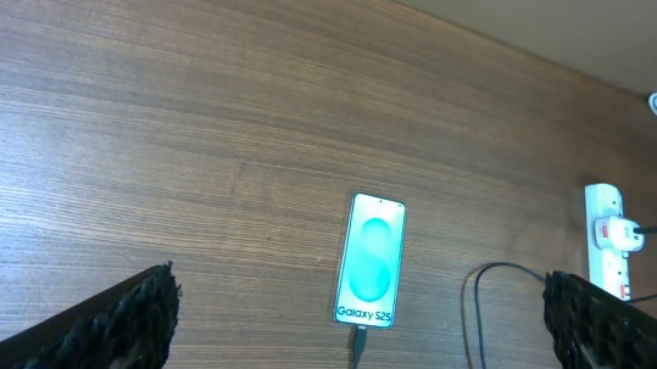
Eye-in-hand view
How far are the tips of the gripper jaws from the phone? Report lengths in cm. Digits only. 37.4
